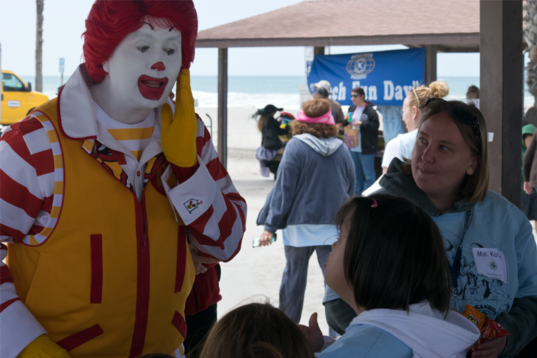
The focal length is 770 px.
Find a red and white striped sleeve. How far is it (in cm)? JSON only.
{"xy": [210, 203], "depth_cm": 204.3}
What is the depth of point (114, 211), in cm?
194.1
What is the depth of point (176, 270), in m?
2.07
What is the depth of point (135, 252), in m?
1.97
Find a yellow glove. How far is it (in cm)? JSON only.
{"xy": [180, 126], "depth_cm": 204.9}
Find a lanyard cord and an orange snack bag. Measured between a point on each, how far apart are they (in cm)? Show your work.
Lanyard cord: pixel (460, 250), depth ≈ 221.4 cm
Orange snack bag: pixel (483, 326), depth ≈ 206.7 cm
Difference across the image ≈ 19.1 cm
Depth difference = 221.4 - 206.7 = 14.7 cm
Total distance = √(difference across the image² + depth difference²) = √(19.1² + 14.7²) = 24.1 cm
